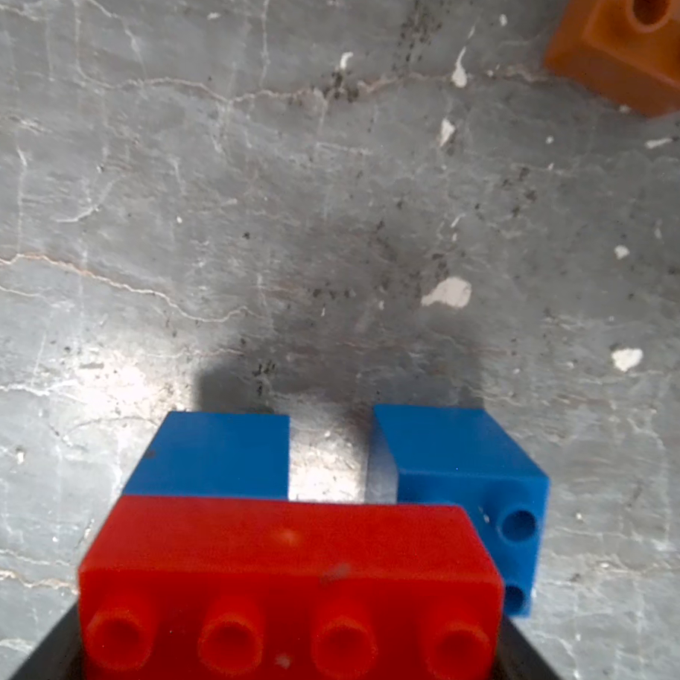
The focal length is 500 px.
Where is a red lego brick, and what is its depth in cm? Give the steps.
Location: (284, 623)
Opposite edges: (82, 628), (496, 641)
Span in the image = √((496 - 82)² + (641 - 628)²) = 414 px
True span ≈ 6.0 cm
Depth = focal length × true span / span in the image = 500 × 6.0 / 414 = 7.2 cm
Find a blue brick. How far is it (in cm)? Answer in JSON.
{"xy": [447, 456], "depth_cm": 11.4}
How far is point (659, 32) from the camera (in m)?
0.104
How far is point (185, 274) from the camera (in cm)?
13.5
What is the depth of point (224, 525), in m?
0.083
